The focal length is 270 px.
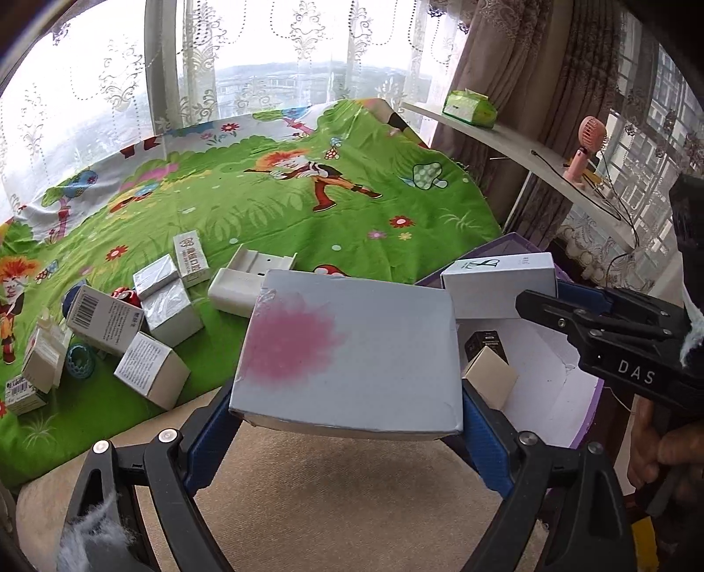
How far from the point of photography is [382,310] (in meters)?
0.112

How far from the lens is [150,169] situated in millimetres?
426

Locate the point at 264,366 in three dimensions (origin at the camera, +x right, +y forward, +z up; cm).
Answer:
(-3.1, 9.6, -2.3)

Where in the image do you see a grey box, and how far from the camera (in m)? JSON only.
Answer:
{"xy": [352, 352], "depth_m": 0.101}

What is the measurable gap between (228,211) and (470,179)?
0.384 metres

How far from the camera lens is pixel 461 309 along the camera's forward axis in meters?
0.186

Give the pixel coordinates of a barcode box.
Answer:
[103,318]

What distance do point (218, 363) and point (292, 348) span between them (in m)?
0.134

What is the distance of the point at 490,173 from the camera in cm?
105.9

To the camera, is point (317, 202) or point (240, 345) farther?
point (317, 202)

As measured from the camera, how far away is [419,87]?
65.2cm

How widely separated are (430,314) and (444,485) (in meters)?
0.095

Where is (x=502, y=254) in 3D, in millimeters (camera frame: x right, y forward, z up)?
(257, 391, 84)

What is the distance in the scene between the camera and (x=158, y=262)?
8.26 inches

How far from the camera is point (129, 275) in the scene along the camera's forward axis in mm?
247

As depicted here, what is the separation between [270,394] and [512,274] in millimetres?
154

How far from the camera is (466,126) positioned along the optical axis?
484 mm

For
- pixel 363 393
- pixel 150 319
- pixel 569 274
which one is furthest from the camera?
pixel 569 274

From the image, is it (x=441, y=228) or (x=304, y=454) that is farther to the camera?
(x=441, y=228)
